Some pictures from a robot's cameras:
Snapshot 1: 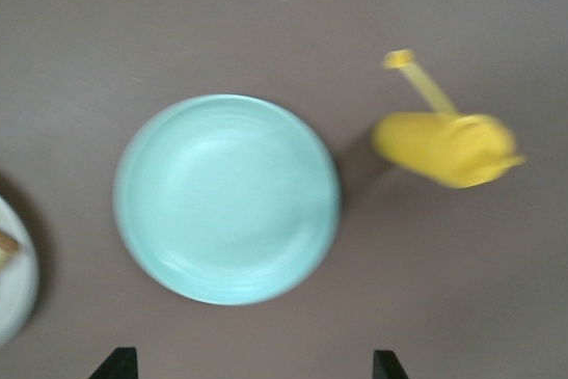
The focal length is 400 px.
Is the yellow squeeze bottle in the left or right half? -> right
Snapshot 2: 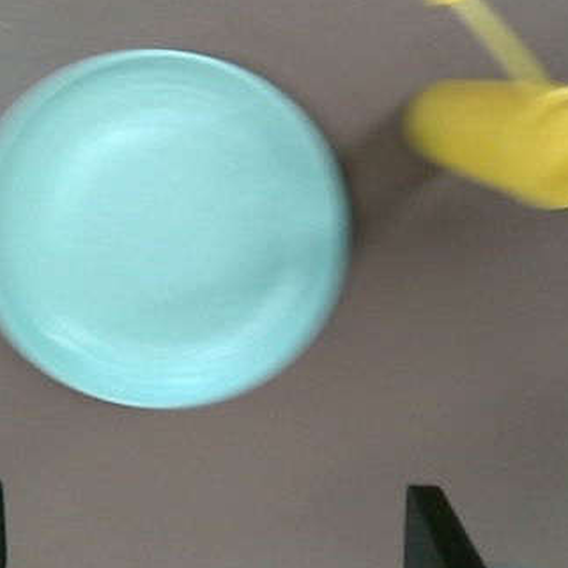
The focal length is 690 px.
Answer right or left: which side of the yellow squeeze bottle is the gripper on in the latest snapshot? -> left
